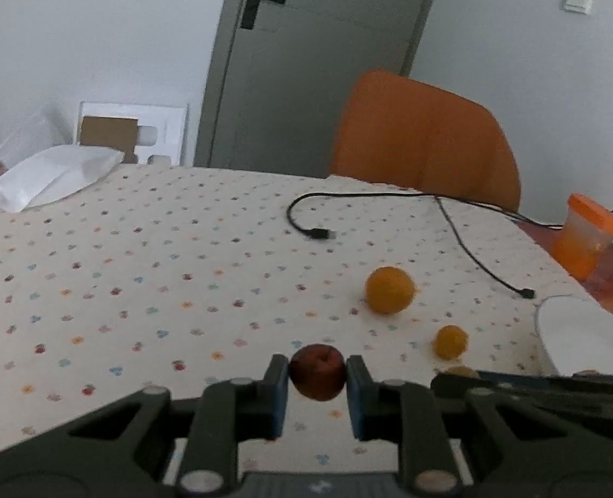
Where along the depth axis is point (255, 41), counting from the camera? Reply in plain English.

Measured from the camera, point (255, 41) is 1457 millimetres away.

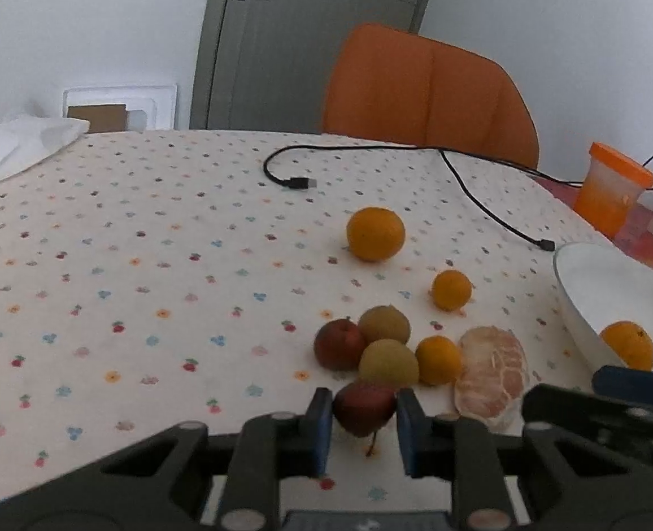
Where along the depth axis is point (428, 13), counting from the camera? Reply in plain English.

Measured from the camera, point (428, 13) is 1525 millimetres away.

